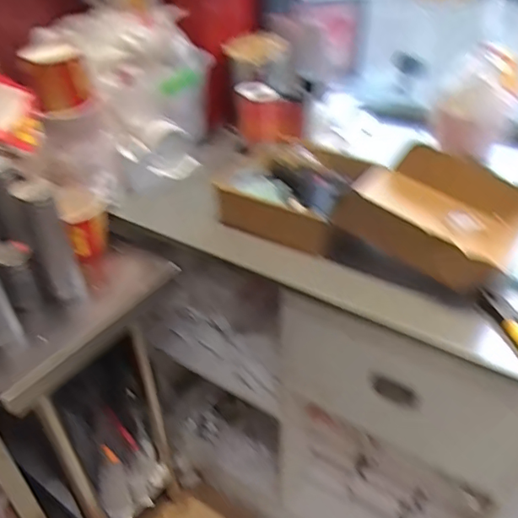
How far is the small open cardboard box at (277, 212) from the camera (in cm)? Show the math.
Endpoints: (213, 184), (331, 224)
Actual size ≈ 22.4 cm
Size in the image = √((331 − 213)² + (224 − 184)²) = 125 px
Focal length ≈ 540 px
Depth = focal length × actual size ÷ size in the image = 540 × 22.4 ÷ 125 = 96.8 cm
